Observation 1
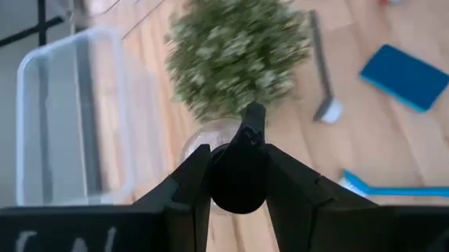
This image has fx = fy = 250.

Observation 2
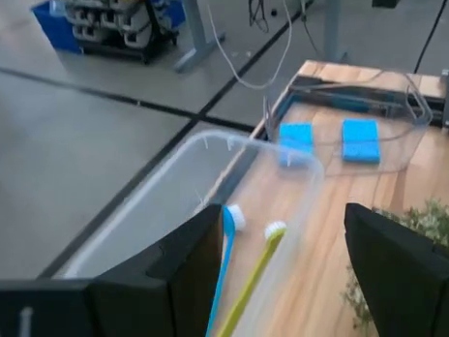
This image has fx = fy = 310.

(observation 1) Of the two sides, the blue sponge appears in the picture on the right.
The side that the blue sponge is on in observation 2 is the right.
